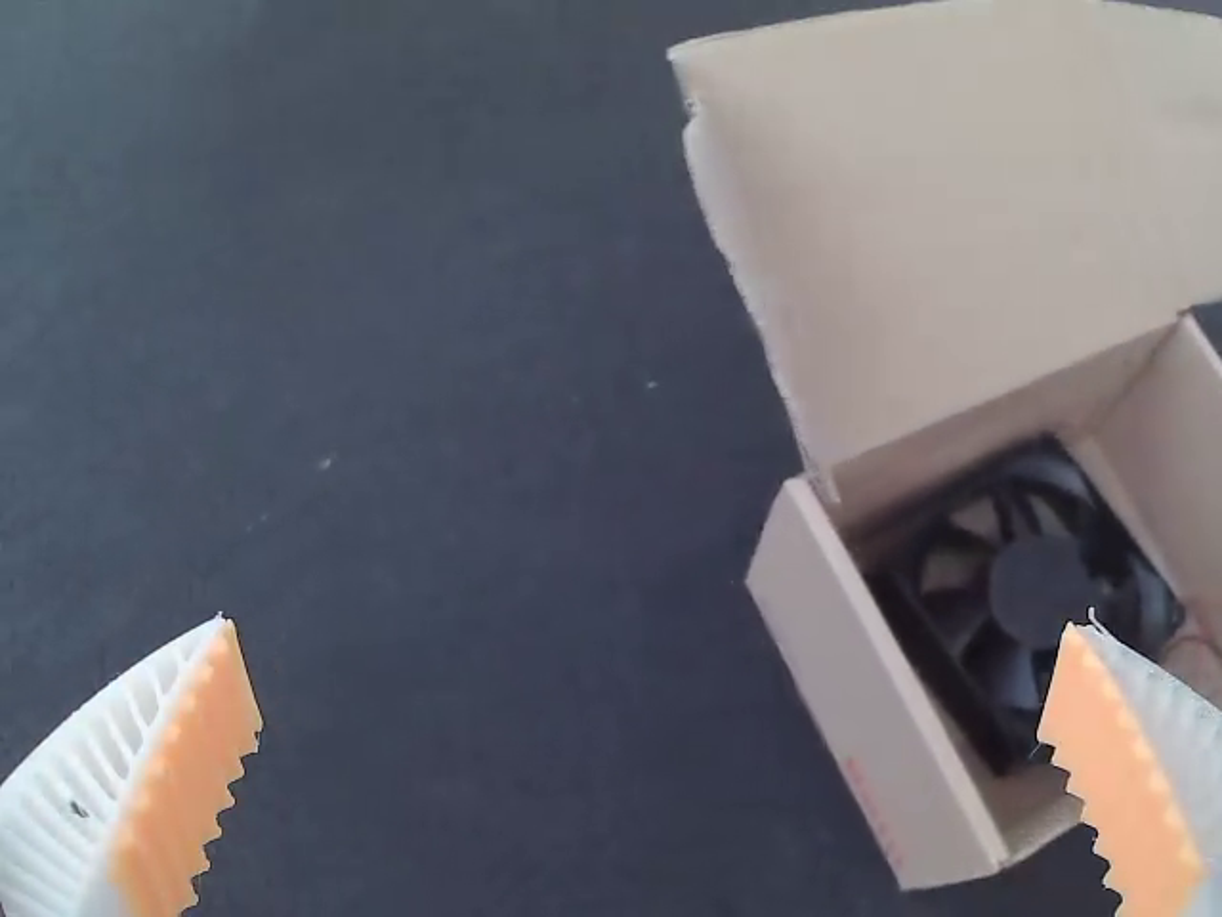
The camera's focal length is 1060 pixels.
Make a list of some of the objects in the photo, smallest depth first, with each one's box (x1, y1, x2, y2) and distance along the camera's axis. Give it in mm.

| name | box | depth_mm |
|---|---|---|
| open cardboard box | [672, 0, 1222, 888] | 307 |
| black cooling fan | [869, 437, 1184, 772] | 355 |

